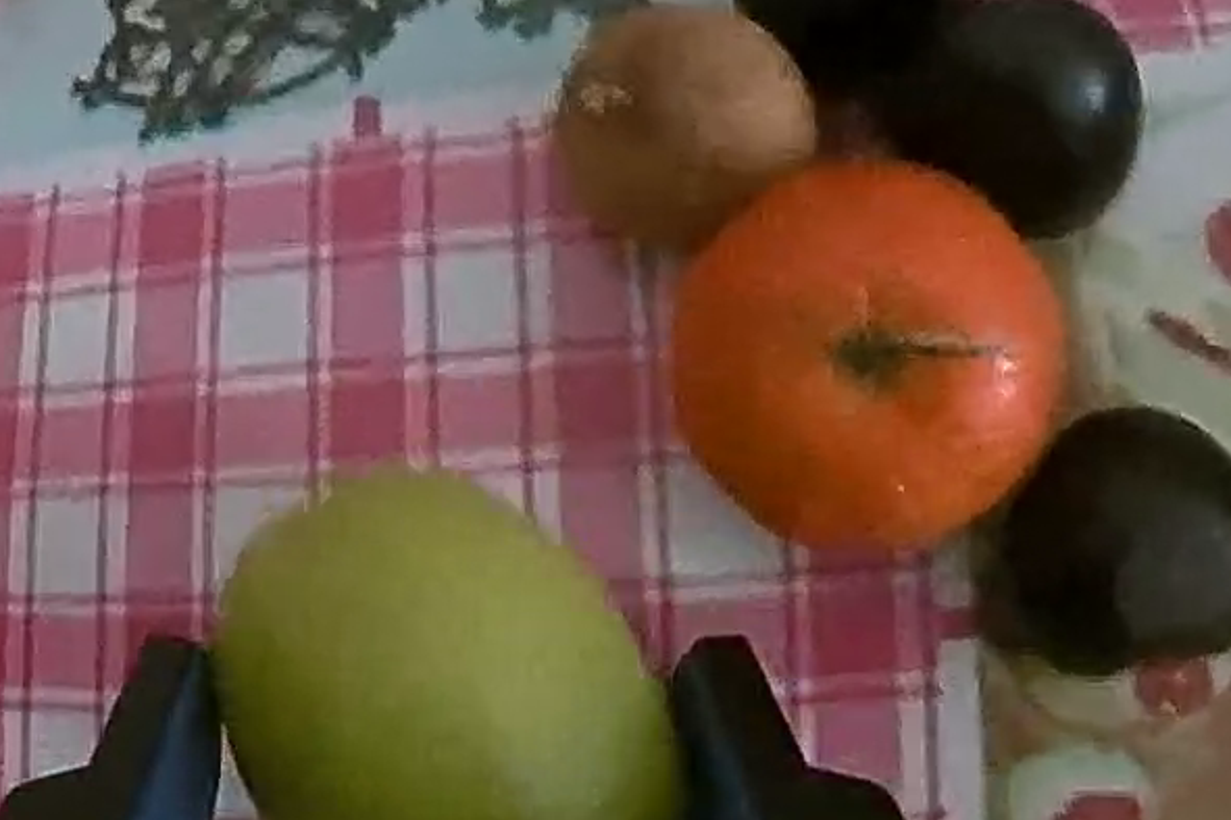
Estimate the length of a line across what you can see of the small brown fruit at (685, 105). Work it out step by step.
Actual span ~ 2.5 cm
Endpoints: (573, 192), (773, 39)
Apparent span = sqrt((773 - 573)**2 + (192 - 39)**2) = 252 px
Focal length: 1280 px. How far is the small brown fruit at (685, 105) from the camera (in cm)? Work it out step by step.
Distance from the camera = focal length * actual span / apparent span = 1280 * 2.5 / 252 = 12.7 cm
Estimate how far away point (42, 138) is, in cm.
16.8
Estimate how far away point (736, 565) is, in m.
0.13
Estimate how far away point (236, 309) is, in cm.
15.2
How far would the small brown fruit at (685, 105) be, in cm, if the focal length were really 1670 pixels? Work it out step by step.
Distance from the camera = focal length * actual span / apparent span = 1670 * 2.5 / 252 = 16.6 cm
